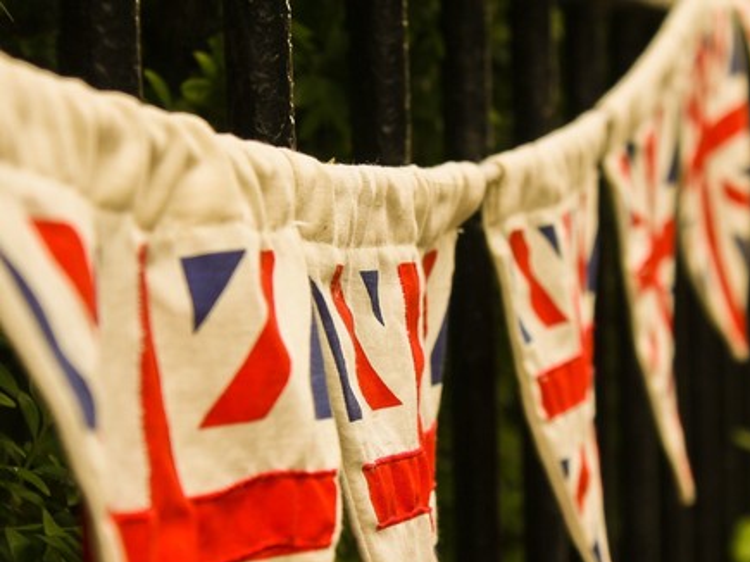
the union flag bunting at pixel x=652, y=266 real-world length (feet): 0.8
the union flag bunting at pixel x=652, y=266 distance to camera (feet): 4.0
